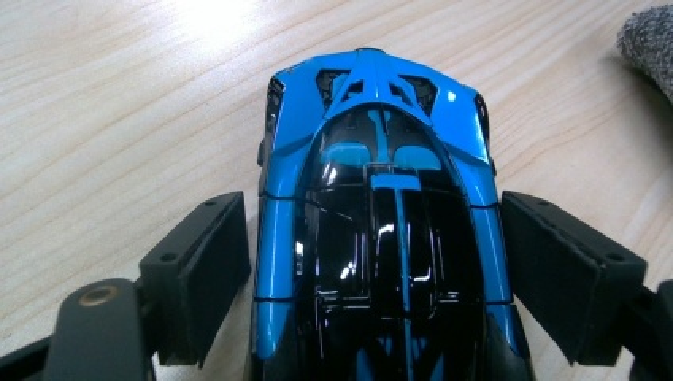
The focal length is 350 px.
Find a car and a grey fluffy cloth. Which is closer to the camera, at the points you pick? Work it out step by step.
Car: at (384, 305), depth ≈ 6.2 cm
Grey fluffy cloth: at (646, 34), depth ≈ 13.6 cm
Comparison: 6.2 < 13.6
Closer to the camera: car
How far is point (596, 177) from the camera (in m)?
0.128
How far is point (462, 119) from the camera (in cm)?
9.1
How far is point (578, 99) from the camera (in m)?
0.143
